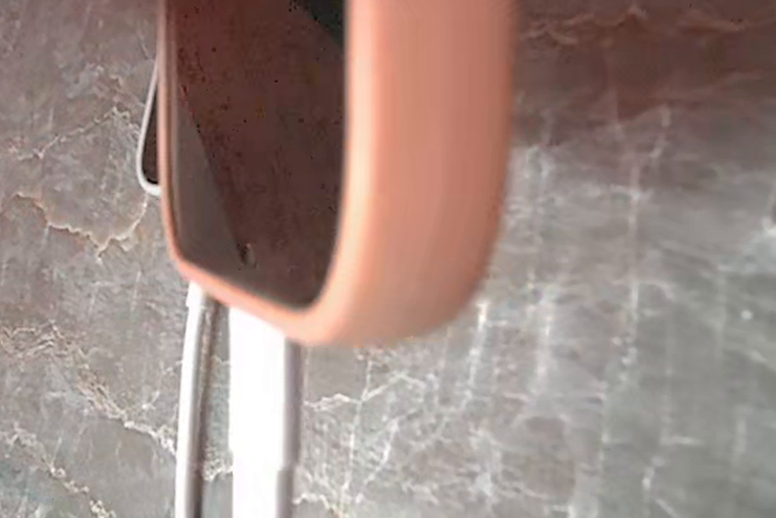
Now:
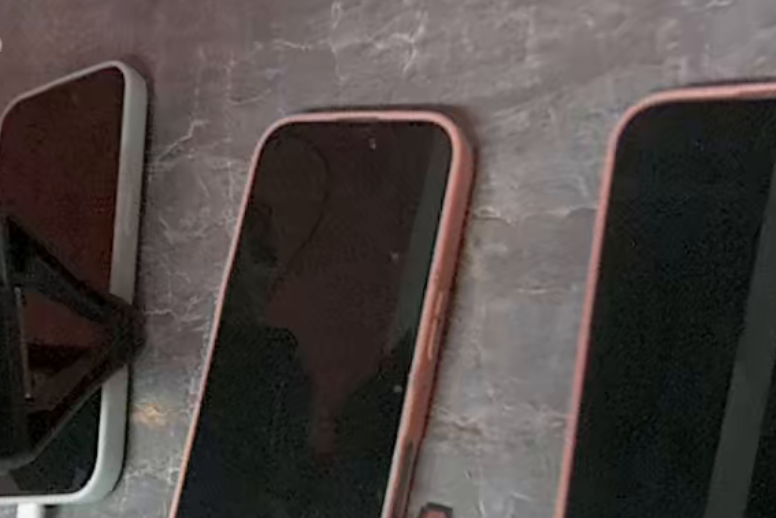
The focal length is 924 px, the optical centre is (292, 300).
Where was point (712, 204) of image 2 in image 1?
out of view
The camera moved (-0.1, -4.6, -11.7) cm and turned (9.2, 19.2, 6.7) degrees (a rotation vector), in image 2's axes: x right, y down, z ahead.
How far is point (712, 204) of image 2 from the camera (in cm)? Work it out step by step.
Match in image 1: out of view, so can't triangulate
Depth by eye: about 21.7 cm
